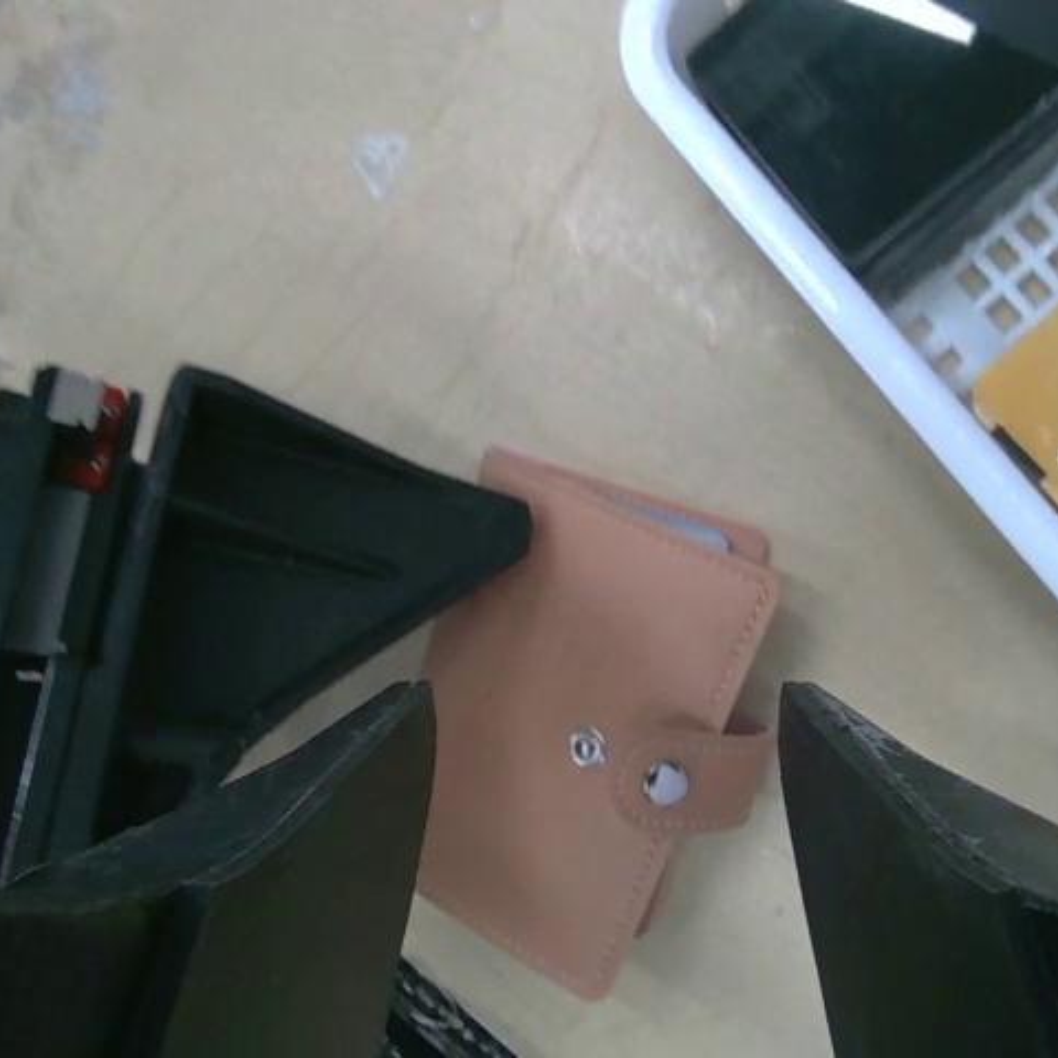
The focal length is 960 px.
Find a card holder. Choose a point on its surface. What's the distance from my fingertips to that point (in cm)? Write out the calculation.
Where the fingertips would meet: pixel (602, 712), depth ≈ 14.8 cm
Card holder: pixel (600, 759), depth ≈ 20.9 cm
Ahead = object depth - fingertip depth = 20.9 - 14.8 = 6.1 cm
Right of the fingertips ≈ -0.1 cm
Down from the fingertips ≈ 2.1 cm
Total distance = √(ahead² + right² + down²) = √(6.1² + (-0.1)² + 2.1²) = 6.5 cm
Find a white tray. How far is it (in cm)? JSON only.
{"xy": [977, 320], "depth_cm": 19.9}
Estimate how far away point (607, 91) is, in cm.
22.6
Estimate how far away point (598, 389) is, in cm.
23.1
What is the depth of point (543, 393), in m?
0.236
